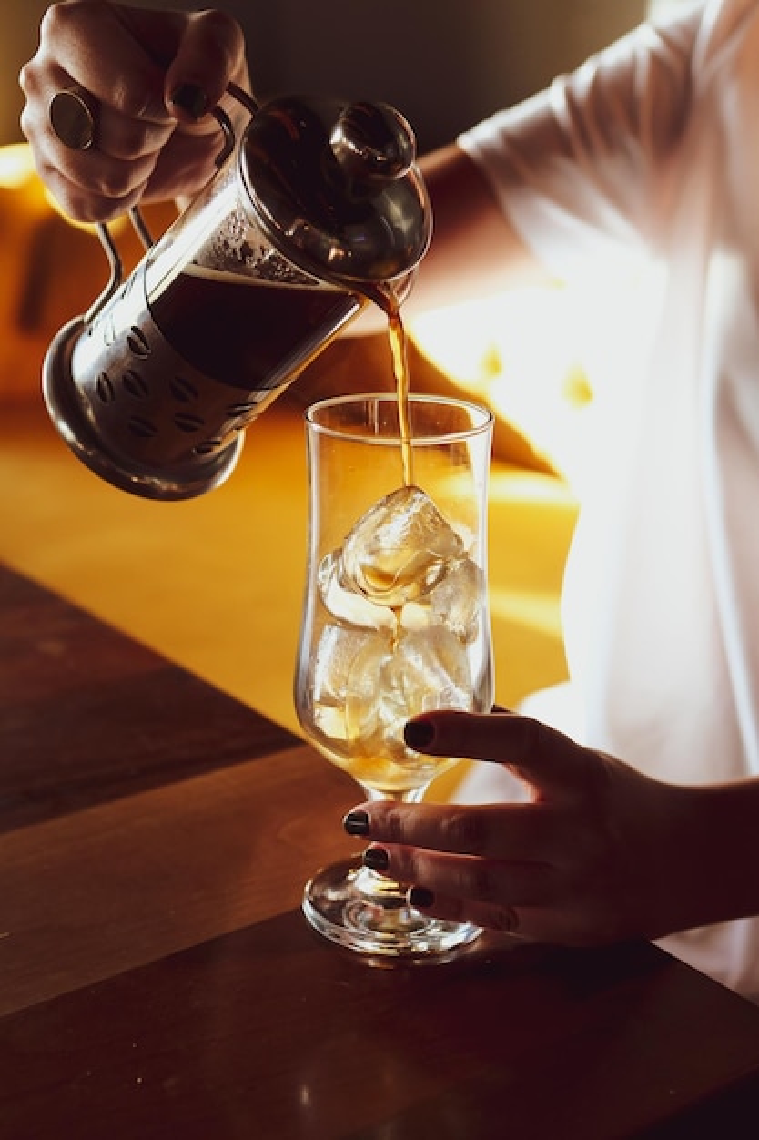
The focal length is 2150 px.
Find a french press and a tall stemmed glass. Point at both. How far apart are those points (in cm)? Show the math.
French press: pixel (239, 294), depth ~ 73.6 cm
Tall stemmed glass: pixel (388, 629), depth ~ 71.2 cm
Gap in the image plane ~ 12.5 cm
Depth gap = 73.6 - 71.2 = 2.4 cm
Total distance = sqrt(gap in the image plane**2 + depth gap**2) = sqrt(12.5**2 + 2.4**2) = 12.7 cm
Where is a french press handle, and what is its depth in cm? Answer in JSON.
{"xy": [141, 219], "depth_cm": 86.7}
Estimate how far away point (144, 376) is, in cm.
78.1
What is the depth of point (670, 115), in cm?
110.3
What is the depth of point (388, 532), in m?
0.710
